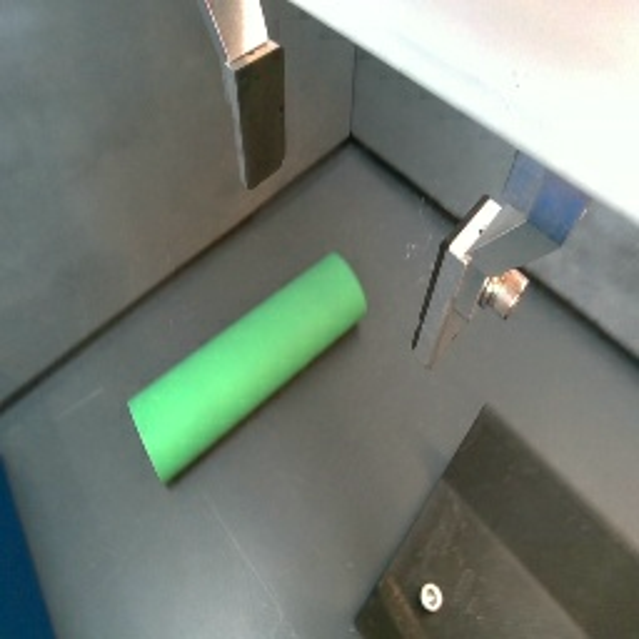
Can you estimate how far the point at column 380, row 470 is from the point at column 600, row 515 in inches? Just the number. 4.3
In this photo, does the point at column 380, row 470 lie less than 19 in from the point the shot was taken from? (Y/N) Y
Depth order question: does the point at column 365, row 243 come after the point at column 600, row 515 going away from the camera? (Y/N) Y
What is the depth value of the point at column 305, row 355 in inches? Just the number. 9.7
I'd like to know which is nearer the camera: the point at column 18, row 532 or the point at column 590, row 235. point at column 18, row 532
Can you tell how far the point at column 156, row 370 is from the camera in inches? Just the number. 10.2
